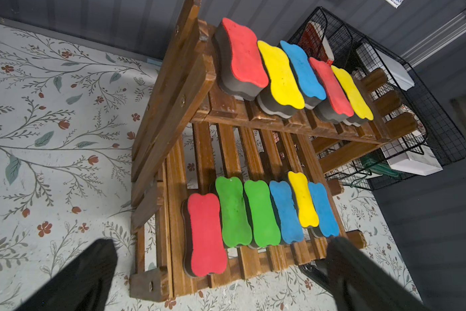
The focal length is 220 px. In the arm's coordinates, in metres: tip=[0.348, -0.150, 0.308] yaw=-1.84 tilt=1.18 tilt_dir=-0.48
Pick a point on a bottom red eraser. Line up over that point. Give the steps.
Bottom red eraser: at (209, 260)
Where the gripper would land: (123, 290)
Offset right in the picture ≈ 0.051 m
Offset up in the picture ≈ 0.015 m
Picture right, in the arm's axes = (cos(yaw), sin(yaw)) = (cos(-1.84), sin(-1.84)) = (-0.266, -0.964)
Picture up, in the arm's axes = (-sin(yaw), cos(yaw)) = (0.964, -0.266)
Move = offset right × picture right + offset up × picture up = 0.051 × (-0.266, -0.964) + 0.015 × (0.964, -0.266) = (0.001, -0.053) m
New position = tip + move = (0.348, -0.150) + (0.001, -0.053) = (0.349, -0.203) m
Length of the move = √(0.001² + (-0.053)²) = 0.053 m
Lined up already (within 0.02 m)? 0.053 ≥ 0.02, so no
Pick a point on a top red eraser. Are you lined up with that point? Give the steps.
Top red eraser: at (248, 69)
Where the gripper would land: (123, 290)
Offset right in the picture ≈ 0.025 m
Offset up in the picture ≈ 0.119 m
Picture right, in the arm's axes = (cos(yaw), sin(yaw)) = (cos(-1.84), sin(-1.84)) = (-0.266, -0.964)
Picture up, in the arm's axes = (-sin(yaw), cos(yaw)) = (0.964, -0.266)
Move = offset right × picture right + offset up × picture up = 0.025 × (-0.266, -0.964) + 0.119 × (0.964, -0.266) = (0.108, -0.056) m
New position = tip + move = (0.348, -0.150) + (0.108, -0.056) = (0.456, -0.206) m
Length of the move = √(0.108² + (-0.056)²) = 0.122 m
Lined up (within 0.02 m)? 0.122 ≥ 0.02, so no
